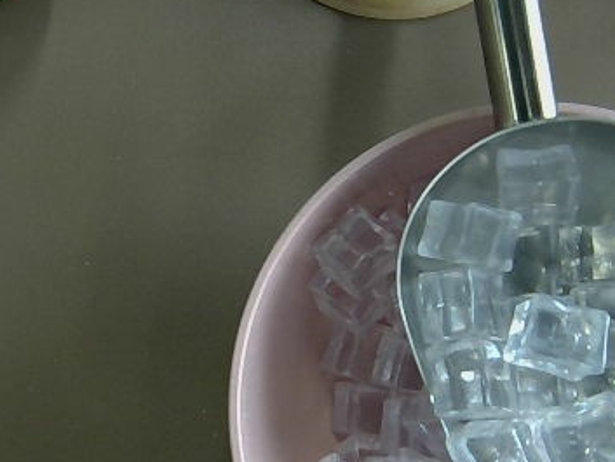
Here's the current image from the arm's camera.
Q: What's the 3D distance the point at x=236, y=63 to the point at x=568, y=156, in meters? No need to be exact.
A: 0.17 meters
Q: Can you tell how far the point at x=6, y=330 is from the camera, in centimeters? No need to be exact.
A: 34 centimeters
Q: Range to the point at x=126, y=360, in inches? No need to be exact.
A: 13 inches
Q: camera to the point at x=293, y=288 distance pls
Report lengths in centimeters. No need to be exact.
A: 29 centimeters
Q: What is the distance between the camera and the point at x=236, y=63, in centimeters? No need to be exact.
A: 38 centimeters
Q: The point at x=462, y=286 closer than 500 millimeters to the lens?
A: yes
